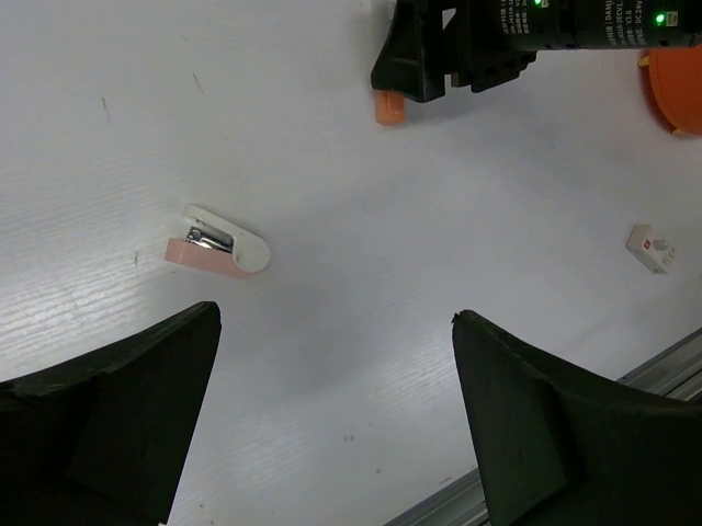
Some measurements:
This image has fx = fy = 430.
Q1. How far back from the lens is the spot at pixel [438, 484]?
(A) 223 mm
(B) 639 mm
(C) 377 mm
(D) 1083 mm
A1. (C)

Q2. The spot at pixel [205, 186] is less than 620 mm from camera, true?
(A) Yes
(B) No
A2. (A)

Q3. From the camera, how far is the spot at pixel [291, 349]?
(A) 331 mm
(B) 160 mm
A3. (A)

Q4. what depth is the spot at pixel [144, 318] at
(A) 209 mm
(B) 295 mm
A4. (B)

